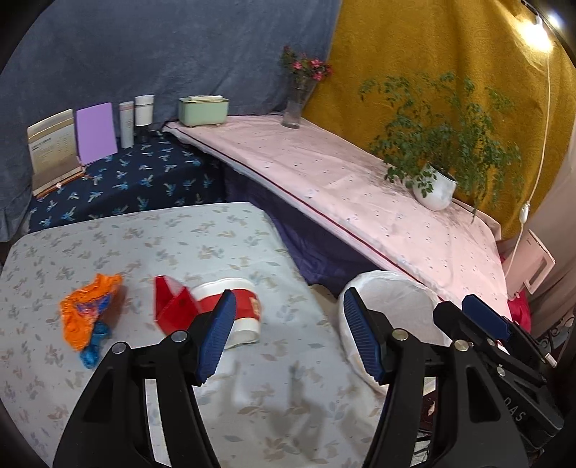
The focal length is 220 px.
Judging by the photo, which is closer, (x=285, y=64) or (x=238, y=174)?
(x=238, y=174)

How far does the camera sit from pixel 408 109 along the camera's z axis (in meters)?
0.67

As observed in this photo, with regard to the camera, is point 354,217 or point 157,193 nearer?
point 354,217

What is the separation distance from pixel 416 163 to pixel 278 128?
637 mm

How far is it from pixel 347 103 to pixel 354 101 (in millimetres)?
43

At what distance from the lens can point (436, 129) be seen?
0.54m

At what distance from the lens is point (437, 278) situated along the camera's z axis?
0.38 metres

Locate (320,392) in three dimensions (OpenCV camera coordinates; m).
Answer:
(0.039, 0.194, 0.218)

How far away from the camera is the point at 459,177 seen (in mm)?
561

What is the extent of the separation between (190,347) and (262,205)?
0.72 meters

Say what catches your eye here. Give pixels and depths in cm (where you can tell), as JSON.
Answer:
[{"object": "crumpled orange wrapper", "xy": [88, 309]}, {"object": "floral tablecloth", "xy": [215, 237], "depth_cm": 38.4}, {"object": "red-and-white paper cup", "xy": [241, 309]}, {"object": "blue scrap", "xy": [94, 345]}, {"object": "white-lined trash bin", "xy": [392, 313]}]

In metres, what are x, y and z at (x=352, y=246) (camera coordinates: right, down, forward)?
(0.131, 0.026, 0.446)

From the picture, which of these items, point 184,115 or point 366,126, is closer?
point 184,115

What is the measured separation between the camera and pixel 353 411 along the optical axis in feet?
0.66

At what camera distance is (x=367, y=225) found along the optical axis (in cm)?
45.2

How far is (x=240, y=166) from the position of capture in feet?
1.87

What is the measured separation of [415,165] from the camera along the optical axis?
0.61 meters

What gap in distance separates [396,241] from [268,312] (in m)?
0.32
